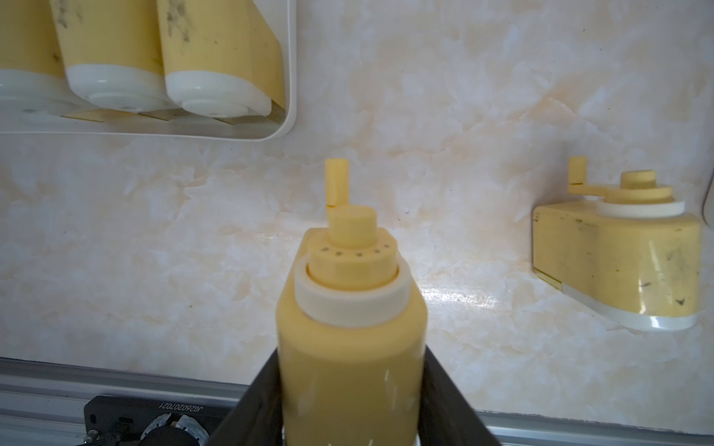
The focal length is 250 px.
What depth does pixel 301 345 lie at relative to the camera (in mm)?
64

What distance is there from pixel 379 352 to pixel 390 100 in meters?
0.188

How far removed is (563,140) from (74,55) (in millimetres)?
321

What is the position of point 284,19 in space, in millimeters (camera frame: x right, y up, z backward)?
(-55, 147, -198)

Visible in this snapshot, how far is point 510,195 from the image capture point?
0.698 feet

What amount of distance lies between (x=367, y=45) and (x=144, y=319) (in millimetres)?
316

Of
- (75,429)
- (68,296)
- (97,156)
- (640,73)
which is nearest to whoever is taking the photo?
(640,73)

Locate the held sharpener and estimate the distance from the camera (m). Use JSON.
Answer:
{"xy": [350, 300], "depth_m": 0.063}

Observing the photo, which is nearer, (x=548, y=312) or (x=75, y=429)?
(x=548, y=312)

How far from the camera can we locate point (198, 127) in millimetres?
212

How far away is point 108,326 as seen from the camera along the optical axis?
0.251m

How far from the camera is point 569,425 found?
0.246 m

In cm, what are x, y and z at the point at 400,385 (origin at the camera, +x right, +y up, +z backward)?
(1.3, -4.2, -6.7)

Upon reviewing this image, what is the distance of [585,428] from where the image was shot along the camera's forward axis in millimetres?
245

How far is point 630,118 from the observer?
0.199m

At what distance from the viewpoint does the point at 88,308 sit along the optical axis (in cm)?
24.9

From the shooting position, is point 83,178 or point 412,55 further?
point 83,178

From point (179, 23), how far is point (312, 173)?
0.393ft
